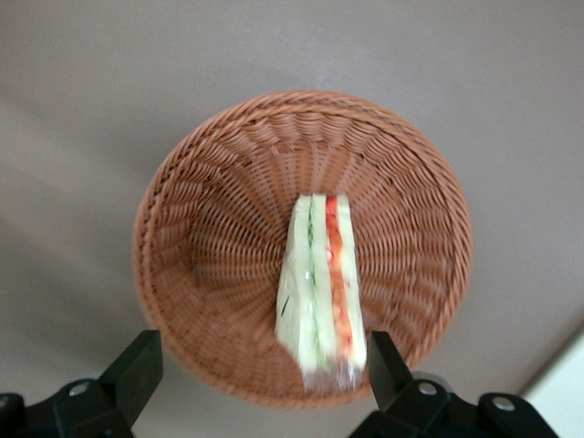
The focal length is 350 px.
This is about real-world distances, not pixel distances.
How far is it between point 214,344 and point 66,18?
317 millimetres

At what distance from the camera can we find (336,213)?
309 mm

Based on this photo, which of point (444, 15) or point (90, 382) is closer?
point (90, 382)

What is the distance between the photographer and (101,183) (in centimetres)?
33.4

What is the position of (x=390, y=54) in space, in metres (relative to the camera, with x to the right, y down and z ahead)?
(0.085, -0.150, 0.312)

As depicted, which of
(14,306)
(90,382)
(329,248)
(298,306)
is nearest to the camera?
(90,382)

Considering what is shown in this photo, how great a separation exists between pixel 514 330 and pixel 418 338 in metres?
0.141

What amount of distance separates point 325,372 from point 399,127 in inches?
7.62

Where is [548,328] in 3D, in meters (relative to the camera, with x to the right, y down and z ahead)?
(0.285, 0.117, 0.394)

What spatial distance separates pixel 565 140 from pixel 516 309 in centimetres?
18.1

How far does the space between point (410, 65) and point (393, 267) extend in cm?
18.9

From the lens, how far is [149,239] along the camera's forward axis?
0.966 ft

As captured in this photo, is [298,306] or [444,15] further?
[444,15]

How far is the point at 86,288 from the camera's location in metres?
0.363

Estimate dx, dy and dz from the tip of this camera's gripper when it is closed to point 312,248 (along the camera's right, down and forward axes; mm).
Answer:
(27, -32, 125)

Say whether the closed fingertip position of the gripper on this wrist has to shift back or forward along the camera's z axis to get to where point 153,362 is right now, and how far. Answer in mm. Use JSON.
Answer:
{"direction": "back", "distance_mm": 21}

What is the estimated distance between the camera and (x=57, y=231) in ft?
1.135

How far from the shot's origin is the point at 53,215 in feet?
1.121

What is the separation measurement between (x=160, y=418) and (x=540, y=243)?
1.521 feet

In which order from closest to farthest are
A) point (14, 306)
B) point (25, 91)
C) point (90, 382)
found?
1. point (90, 382)
2. point (25, 91)
3. point (14, 306)

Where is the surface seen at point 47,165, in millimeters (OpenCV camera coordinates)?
(-230, -54, 328)

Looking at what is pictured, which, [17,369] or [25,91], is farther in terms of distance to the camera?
[17,369]

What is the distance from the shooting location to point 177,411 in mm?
408

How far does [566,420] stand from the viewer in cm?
42.3

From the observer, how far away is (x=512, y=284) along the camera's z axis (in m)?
0.377

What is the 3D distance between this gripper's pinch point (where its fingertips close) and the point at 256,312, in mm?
202

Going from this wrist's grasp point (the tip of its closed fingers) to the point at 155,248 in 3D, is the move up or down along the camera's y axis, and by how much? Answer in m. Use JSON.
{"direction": "up", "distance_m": 0.031}
